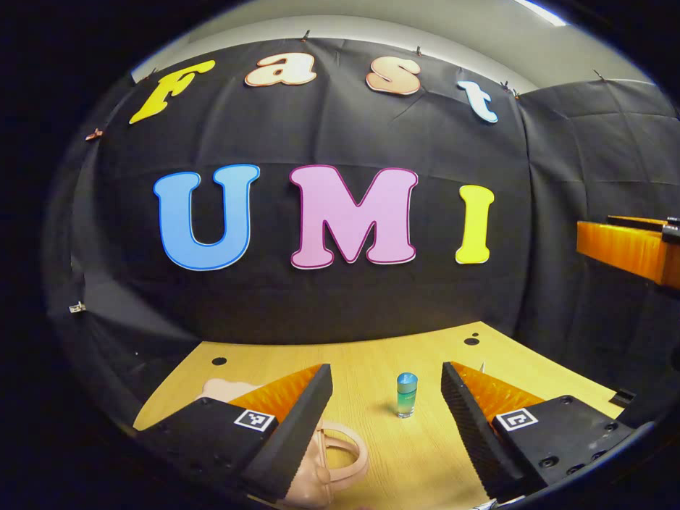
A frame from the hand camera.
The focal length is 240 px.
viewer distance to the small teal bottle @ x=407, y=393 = 34.8 cm
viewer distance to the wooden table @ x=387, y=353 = 67.5 cm
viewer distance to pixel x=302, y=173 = 60.8 cm
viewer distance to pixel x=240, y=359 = 65.0 cm
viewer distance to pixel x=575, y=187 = 56.8 cm
